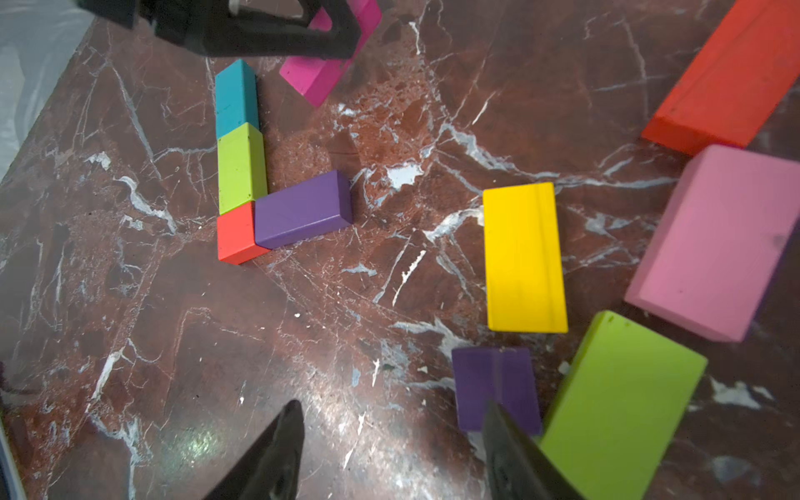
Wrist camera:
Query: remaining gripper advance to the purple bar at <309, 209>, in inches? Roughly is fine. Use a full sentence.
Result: In the pointing direction, the distance still to close between the jaws and the purple bar at <309, 209> is 4 inches.
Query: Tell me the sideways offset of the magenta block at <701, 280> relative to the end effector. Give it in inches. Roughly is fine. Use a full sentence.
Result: For the fingers to line up with the magenta block at <701, 280>, the hand should shift 4 inches right.
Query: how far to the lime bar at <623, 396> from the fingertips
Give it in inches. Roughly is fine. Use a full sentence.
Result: From the end effector fingertips to the lime bar at <623, 396> it is 3 inches.
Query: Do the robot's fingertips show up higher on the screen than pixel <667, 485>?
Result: Yes.
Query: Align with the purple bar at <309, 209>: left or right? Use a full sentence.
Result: From the hand's current position, the purple bar at <309, 209> is to the left.
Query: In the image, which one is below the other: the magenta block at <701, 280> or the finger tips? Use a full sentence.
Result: The finger tips appear below the magenta block at <701, 280> in the image.
